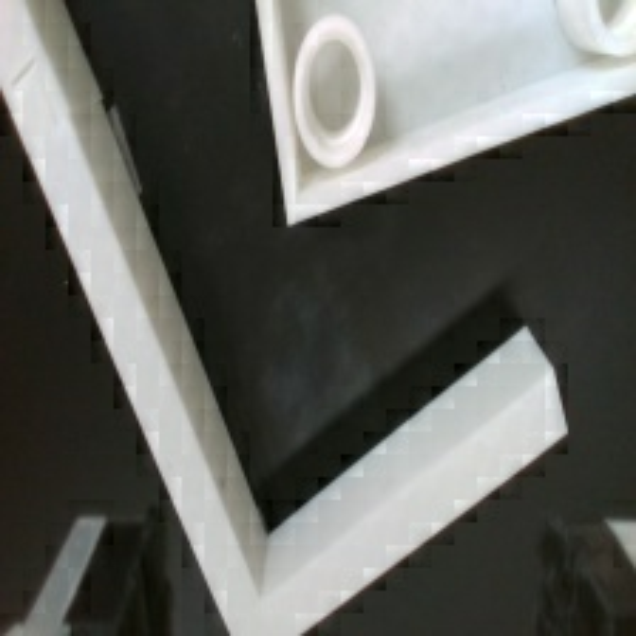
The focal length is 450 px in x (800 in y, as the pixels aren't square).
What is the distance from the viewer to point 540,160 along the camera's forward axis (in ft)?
0.694

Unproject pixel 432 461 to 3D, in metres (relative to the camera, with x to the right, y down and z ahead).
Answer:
(0.051, 0.039, 0.209)

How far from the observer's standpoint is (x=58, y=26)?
0.188 meters

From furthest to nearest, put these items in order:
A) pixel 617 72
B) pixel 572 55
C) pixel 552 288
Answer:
pixel 552 288 > pixel 572 55 > pixel 617 72

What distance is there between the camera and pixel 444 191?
0.703 ft

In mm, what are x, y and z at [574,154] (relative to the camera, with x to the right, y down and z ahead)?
(118, -42, 211)

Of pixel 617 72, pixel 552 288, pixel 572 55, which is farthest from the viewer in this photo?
pixel 552 288

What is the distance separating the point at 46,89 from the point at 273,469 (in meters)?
0.143

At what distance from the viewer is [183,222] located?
0.217m

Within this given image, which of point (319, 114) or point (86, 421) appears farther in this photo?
point (86, 421)

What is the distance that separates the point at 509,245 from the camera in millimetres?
219

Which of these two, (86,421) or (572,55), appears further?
(86,421)

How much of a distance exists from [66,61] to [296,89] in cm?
9.8

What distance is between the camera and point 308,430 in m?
0.238

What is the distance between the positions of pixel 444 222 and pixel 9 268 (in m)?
0.213

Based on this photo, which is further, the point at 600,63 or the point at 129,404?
the point at 129,404

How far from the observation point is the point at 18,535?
0.250 m

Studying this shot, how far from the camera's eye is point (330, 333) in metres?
0.228

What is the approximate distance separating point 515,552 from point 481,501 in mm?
28

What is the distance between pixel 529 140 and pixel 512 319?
5.0cm

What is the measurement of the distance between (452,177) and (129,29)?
0.152 metres

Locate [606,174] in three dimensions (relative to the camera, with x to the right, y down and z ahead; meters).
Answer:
(0.134, -0.037, 0.213)

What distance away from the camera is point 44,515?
0.247 m
